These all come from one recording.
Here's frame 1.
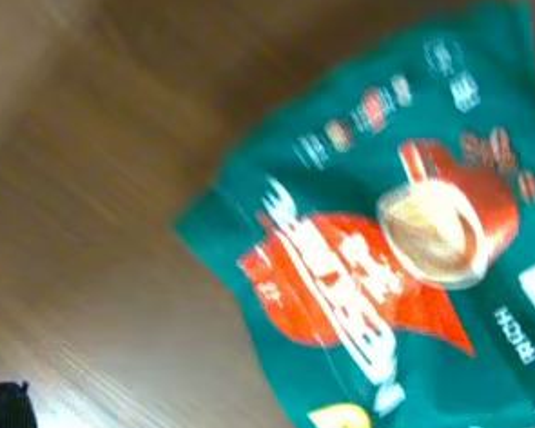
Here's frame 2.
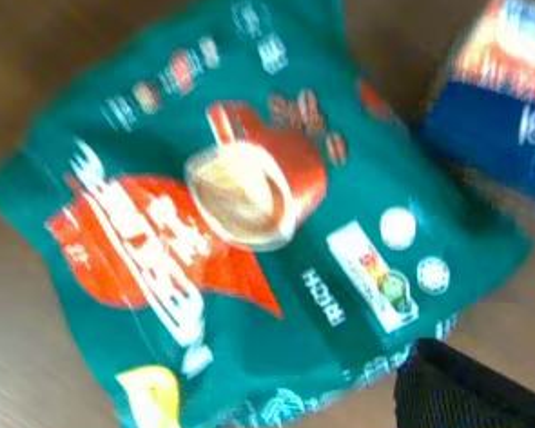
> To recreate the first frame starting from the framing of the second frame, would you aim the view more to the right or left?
Left
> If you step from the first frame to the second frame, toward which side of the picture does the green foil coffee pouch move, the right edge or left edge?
Left edge
